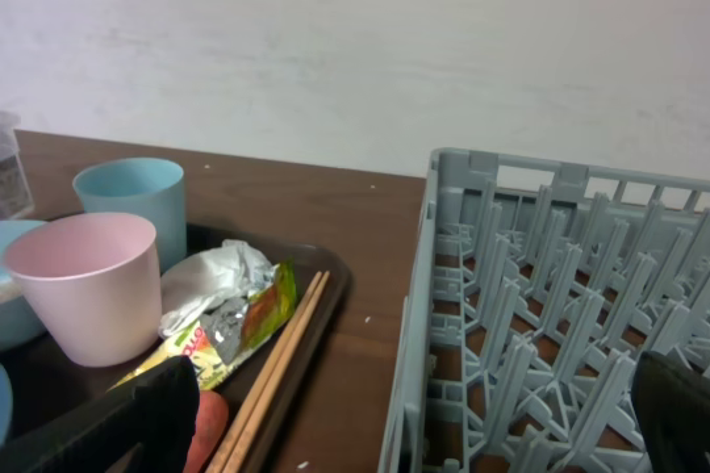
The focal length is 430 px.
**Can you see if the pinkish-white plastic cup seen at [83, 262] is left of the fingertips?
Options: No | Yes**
Yes

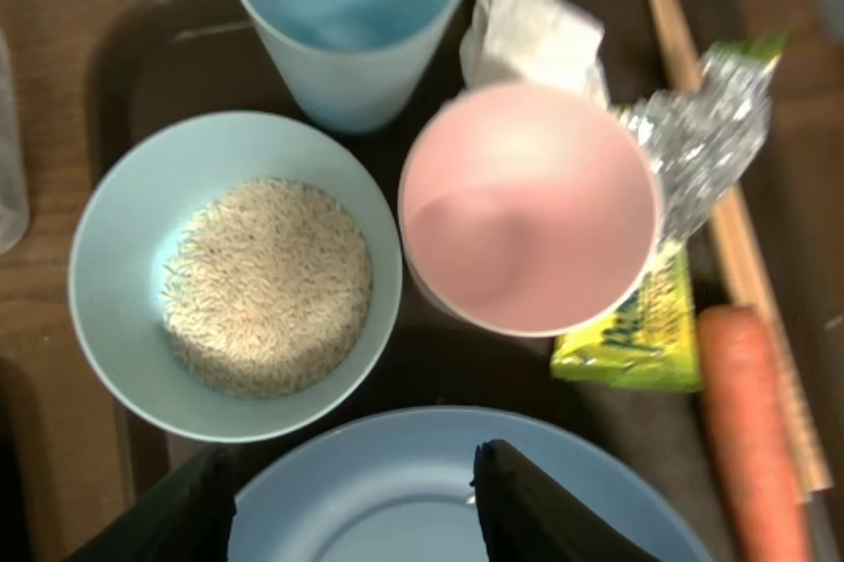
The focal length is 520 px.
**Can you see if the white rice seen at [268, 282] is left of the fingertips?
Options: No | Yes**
Yes

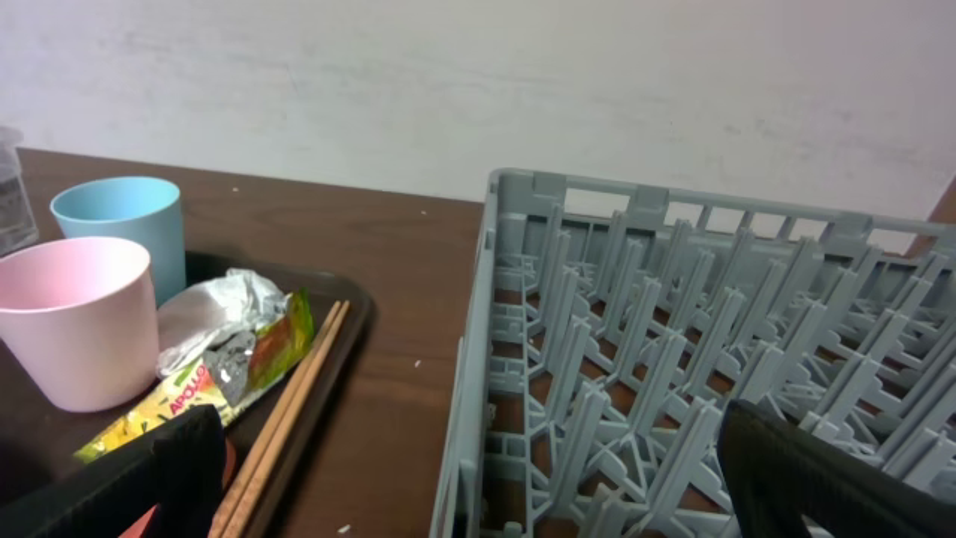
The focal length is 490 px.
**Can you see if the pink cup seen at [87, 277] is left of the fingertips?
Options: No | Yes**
Yes

